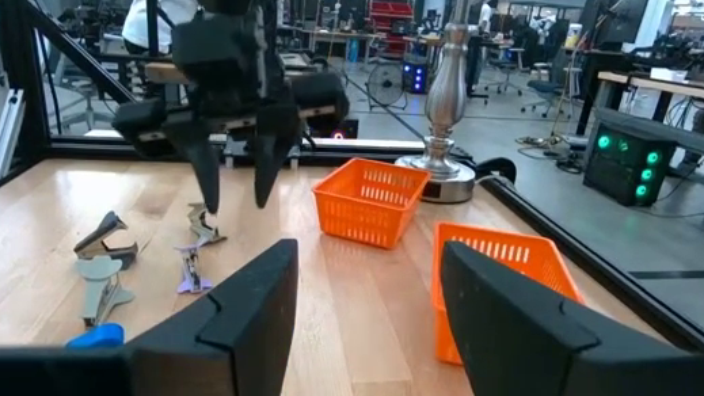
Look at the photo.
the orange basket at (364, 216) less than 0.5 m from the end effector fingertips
yes
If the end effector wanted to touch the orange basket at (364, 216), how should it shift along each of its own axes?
0.023 m right, 0.149 m down, 0.354 m forward
